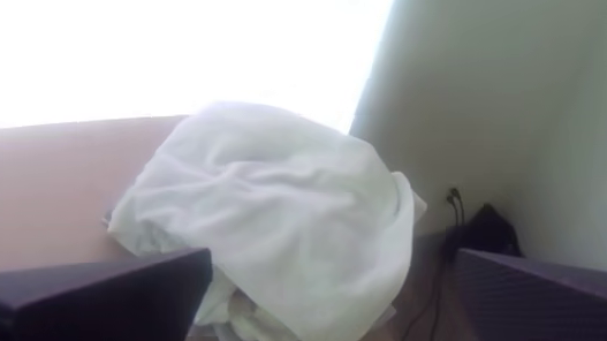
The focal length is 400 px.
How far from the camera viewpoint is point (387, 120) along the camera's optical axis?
3.527ft

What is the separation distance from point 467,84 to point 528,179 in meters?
0.71

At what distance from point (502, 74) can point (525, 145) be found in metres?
0.47

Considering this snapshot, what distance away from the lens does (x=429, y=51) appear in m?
0.95

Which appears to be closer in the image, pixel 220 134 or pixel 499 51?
pixel 220 134

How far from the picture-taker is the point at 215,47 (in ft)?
2.56

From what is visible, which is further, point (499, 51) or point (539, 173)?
point (539, 173)

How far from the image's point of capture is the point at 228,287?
30.0cm

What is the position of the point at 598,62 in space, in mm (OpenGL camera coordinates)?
(1062, 388, -1104)

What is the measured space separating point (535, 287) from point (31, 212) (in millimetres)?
512

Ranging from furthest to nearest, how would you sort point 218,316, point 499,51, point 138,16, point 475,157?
1. point 475,157
2. point 499,51
3. point 138,16
4. point 218,316

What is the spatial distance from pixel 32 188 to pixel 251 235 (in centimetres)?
34.3

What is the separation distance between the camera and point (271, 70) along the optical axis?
2.805ft

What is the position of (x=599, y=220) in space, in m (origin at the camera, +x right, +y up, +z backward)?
(1.107, -0.201, -1.180)

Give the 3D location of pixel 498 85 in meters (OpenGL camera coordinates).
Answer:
(0.606, 0.264, -1.112)

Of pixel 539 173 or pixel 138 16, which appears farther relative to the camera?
pixel 539 173

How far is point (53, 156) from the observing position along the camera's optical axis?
0.48 meters

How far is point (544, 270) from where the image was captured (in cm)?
6.7

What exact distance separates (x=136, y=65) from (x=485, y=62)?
0.93 m

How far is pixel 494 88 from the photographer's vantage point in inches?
44.01

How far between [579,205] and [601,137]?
0.945ft

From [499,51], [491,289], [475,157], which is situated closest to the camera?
[491,289]

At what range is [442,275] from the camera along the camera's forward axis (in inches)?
63.96
